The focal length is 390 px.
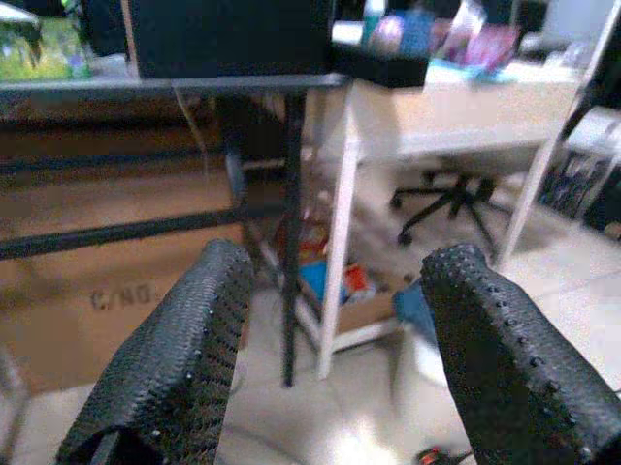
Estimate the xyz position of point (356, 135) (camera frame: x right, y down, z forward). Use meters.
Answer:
(0.077, -0.159, 0.665)

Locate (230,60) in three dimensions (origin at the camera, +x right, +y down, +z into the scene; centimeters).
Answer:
(-10.7, -22.4, 51.8)

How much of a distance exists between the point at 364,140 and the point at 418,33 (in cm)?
20.6

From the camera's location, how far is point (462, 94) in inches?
27.92

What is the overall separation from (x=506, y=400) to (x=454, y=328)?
2.1cm

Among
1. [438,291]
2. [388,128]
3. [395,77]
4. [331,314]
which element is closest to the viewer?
[438,291]

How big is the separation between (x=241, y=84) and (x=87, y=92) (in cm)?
18.5

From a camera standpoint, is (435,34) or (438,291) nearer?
(438,291)

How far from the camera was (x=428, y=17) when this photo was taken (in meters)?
0.67

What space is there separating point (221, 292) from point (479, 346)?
5.0 cm

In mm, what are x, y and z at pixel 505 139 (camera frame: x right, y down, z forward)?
(406, -186, 818)

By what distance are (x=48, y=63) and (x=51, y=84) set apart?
0.03m

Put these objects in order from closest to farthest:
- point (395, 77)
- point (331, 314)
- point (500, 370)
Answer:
point (500, 370) → point (395, 77) → point (331, 314)

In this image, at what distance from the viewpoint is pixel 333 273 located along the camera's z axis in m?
0.80

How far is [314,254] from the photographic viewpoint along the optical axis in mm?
1154

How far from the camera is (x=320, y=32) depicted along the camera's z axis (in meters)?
0.55

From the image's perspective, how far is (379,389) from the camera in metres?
0.92

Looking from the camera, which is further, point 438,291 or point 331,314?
point 331,314

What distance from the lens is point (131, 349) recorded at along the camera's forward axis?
0.200 feet

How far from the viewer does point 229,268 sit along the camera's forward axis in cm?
8.0

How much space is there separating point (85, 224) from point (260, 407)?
1.735 feet

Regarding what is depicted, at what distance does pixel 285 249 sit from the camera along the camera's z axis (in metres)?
0.77

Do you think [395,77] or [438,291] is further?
[395,77]
